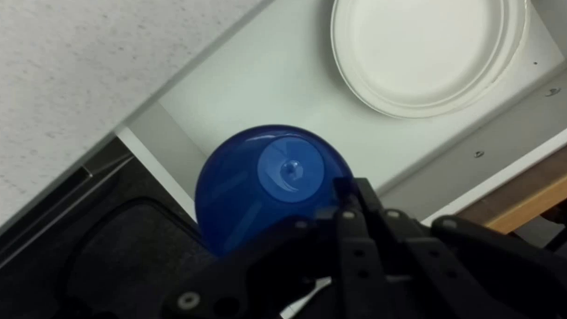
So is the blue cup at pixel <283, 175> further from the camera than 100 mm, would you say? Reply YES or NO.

YES

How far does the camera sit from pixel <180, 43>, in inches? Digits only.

8.2

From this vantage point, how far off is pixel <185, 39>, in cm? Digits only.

20.8

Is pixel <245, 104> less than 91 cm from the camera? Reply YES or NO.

YES

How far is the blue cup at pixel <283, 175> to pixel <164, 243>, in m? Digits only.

1.090

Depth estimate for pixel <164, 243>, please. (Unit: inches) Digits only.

45.2

